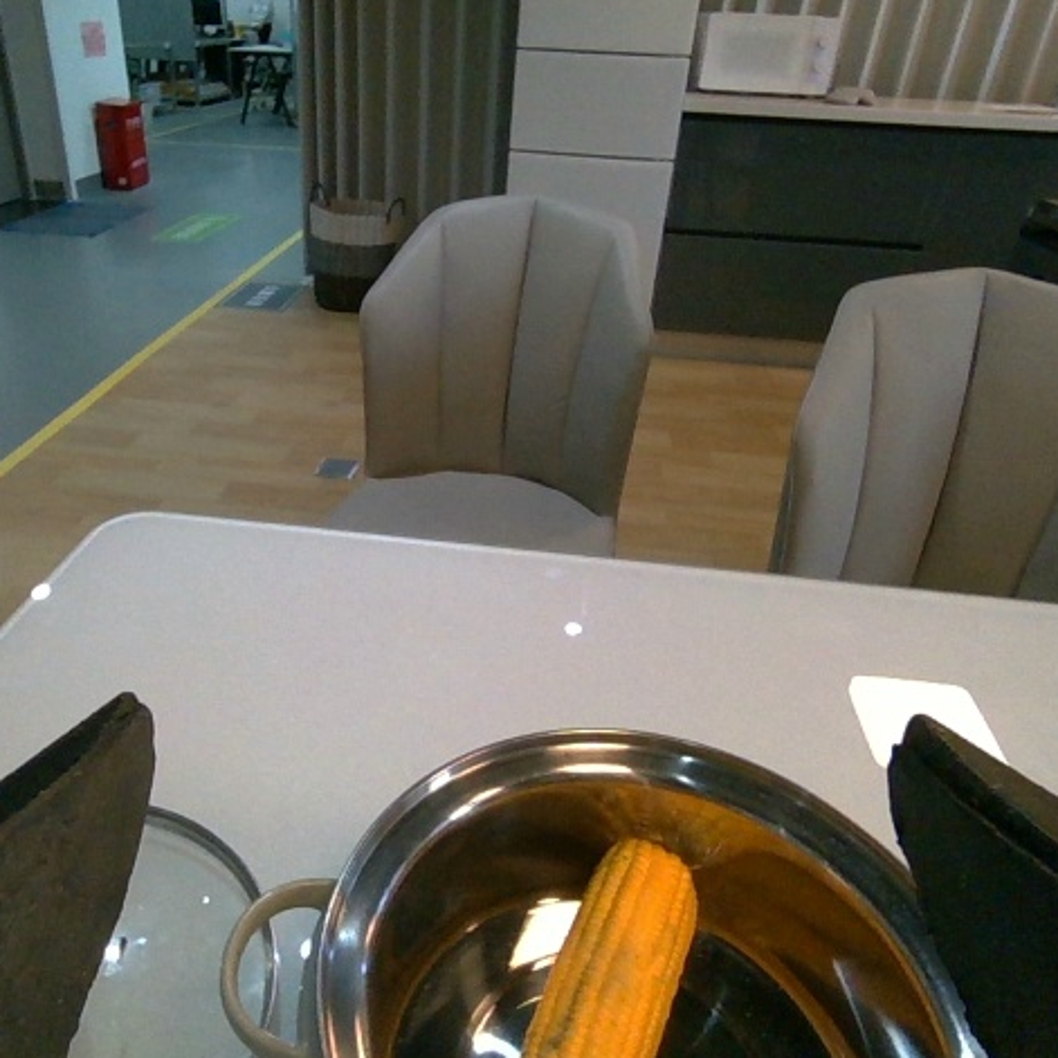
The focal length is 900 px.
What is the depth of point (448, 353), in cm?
151.9
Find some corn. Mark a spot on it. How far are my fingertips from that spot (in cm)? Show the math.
Where the fingertips would meet: at (514, 734), depth ~ 10.2 cm
Corn: at (614, 976), depth ~ 33.9 cm
Ahead = object depth - fingertip depth = 33.9 - 10.2 = 23.7 cm
Right of the fingertips ~ 5.9 cm
Down from the fingertips ~ 14.2 cm
Distance = sqrt(ahead**2 + right**2 + down**2) = sqrt(23.7**2 + 5.9**2 + 14.2**2) = 28.3 cm
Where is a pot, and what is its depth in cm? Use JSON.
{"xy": [814, 971], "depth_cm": 37.7}
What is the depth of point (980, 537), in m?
1.16
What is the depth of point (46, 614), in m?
0.72
